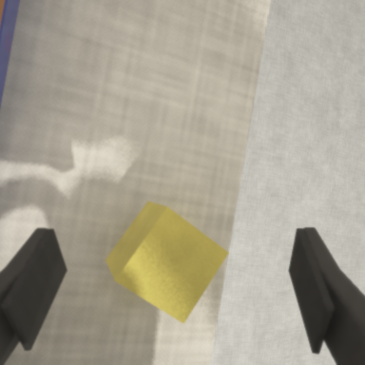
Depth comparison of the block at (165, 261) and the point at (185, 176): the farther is the point at (185, 176).
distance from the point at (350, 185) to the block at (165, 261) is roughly 107.7 cm
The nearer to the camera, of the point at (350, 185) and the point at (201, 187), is the point at (201, 187).
